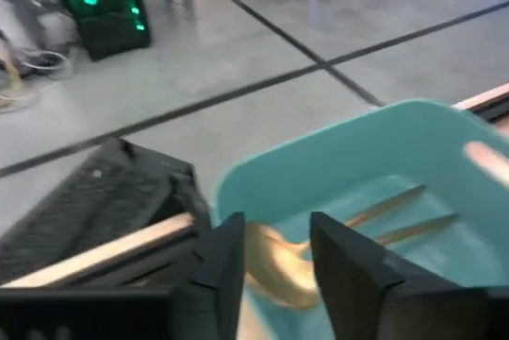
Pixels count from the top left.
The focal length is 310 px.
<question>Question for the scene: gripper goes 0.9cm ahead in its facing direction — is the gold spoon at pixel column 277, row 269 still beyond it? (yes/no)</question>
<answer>Yes</answer>
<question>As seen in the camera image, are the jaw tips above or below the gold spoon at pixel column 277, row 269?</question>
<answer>Above</answer>
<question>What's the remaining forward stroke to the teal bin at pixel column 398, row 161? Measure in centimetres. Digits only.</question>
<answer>16.8</answer>
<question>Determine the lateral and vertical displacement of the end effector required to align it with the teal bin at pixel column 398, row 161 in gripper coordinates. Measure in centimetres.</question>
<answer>12.4 to the right; 3.0 down</answer>
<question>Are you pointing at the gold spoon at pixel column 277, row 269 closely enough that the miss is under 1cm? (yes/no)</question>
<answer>No</answer>
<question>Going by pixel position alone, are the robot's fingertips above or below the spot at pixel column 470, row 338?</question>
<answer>Above</answer>
